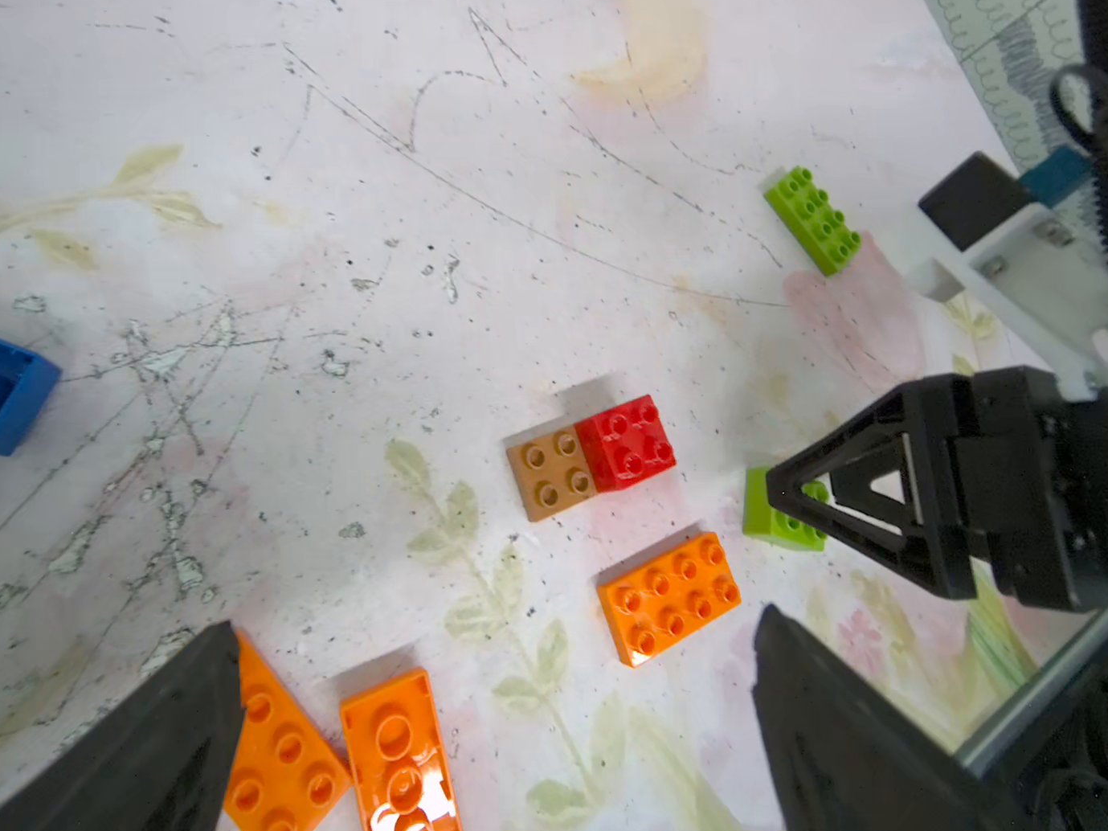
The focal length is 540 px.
the red square at <627, 449> measured width: 4 centimetres
the orange brick at <680, 590> depth from viewpoint: 24 centimetres
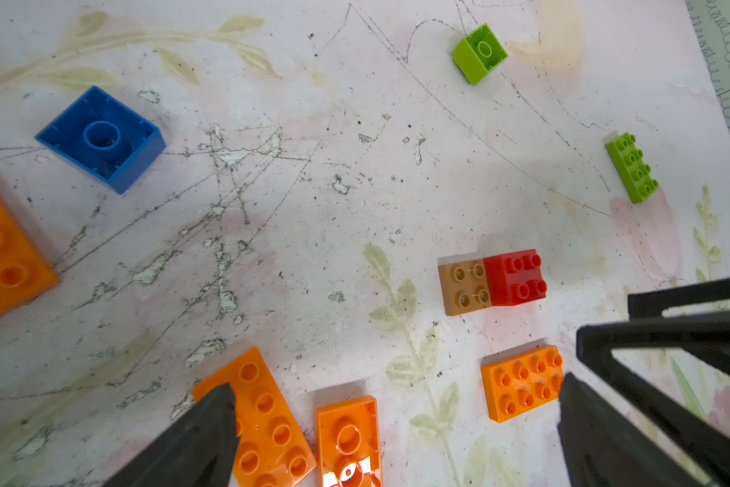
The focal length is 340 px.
the green square at <478, 54> measured width: 4 centimetres
the red square at <515, 284> depth from viewpoint: 22 centimetres
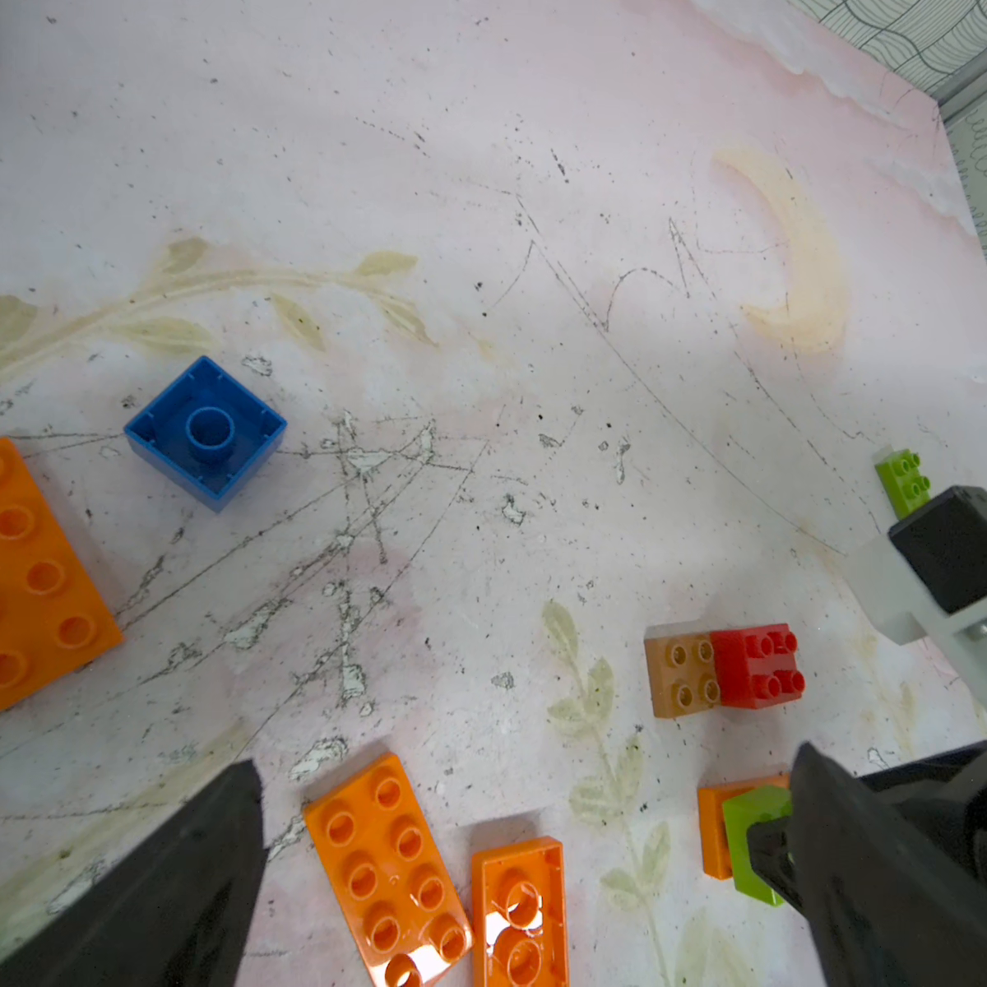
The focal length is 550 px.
the red square at <757, 673> depth from viewpoint: 24 centimetres
